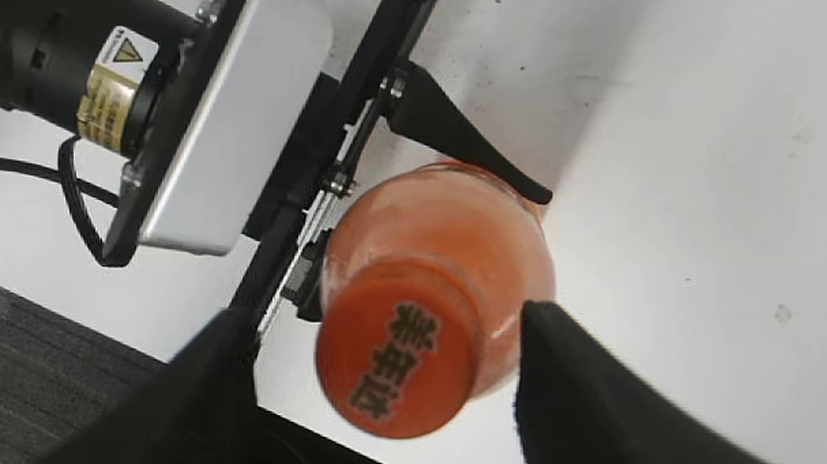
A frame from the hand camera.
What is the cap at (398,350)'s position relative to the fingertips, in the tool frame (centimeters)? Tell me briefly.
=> The cap at (398,350) is 0.2 cm to the right, 0.7 cm up and 0.7 cm back.
